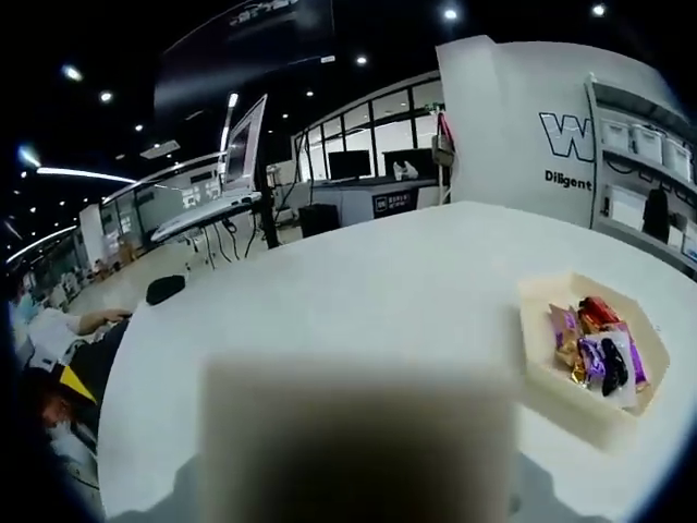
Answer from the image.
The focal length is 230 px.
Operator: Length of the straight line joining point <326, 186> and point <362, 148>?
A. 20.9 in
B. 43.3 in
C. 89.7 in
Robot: C. 89.7 in
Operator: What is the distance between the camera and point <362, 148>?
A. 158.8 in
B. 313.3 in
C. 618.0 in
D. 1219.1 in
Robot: A. 158.8 in
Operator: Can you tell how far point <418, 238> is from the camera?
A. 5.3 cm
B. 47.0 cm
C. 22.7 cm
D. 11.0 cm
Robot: B. 47.0 cm
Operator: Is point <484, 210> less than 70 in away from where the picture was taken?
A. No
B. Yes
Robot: B. Yes
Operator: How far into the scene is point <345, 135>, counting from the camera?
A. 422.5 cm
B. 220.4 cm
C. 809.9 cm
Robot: A. 422.5 cm
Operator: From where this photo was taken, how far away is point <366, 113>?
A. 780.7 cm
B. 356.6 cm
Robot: B. 356.6 cm
